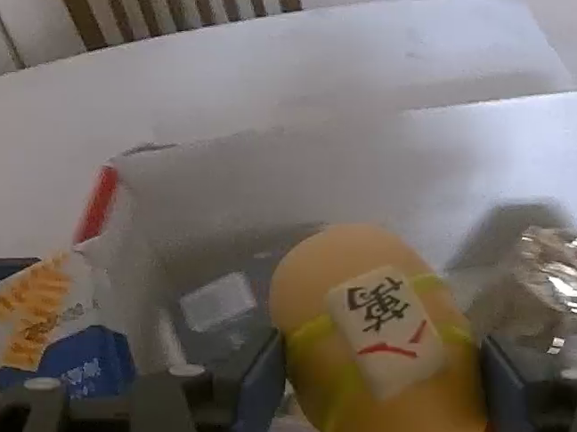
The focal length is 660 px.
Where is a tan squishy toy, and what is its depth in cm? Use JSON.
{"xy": [382, 358], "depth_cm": 13.1}
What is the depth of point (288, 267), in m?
0.159
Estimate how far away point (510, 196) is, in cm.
33.2
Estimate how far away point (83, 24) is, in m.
1.144
